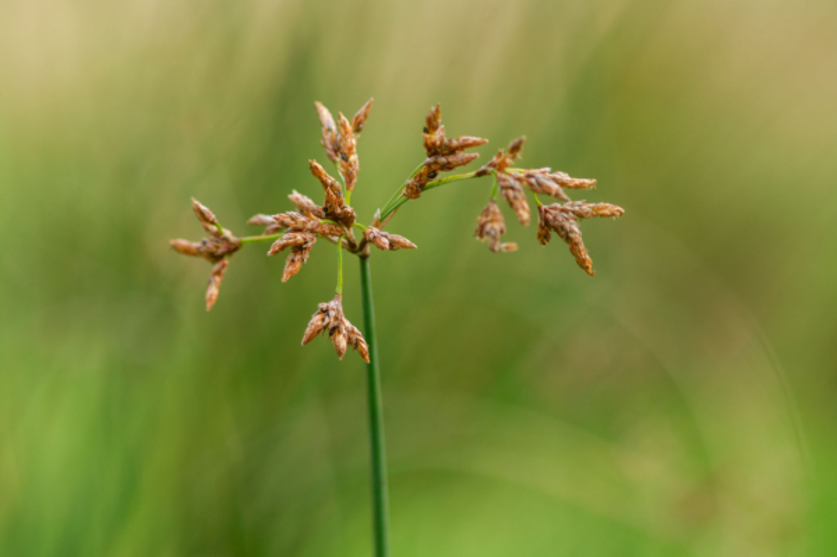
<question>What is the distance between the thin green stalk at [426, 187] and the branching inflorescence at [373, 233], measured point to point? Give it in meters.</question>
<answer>In the real scene, the thin green stalk at [426, 187] and the branching inflorescence at [373, 233] are separated by 0.012 meters, point to point.</answer>
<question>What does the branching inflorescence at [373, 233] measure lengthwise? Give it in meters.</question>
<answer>In real life, the branching inflorescence at [373, 233] is about 0.068 meters long.</answer>
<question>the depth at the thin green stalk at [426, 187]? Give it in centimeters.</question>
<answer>In camera coordinates, the thin green stalk at [426, 187] has a depth of 9.8 centimeters.</answer>
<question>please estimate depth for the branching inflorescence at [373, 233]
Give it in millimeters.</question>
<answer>The distance between the lens and the branching inflorescence at [373, 233] is 94 millimeters.</answer>
